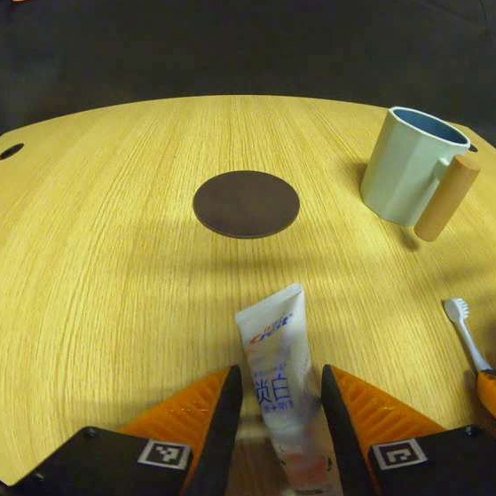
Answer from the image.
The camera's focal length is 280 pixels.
With the gripper opened to 2.3 in, will the dark round coaster fit between the fingers? Yes or no? no
Which object, the white toothbrush or the white toothpaste tube, has more distance to the camera? white toothbrush
Determine whether the dark round coaster or the cup is closer to the camera. cup
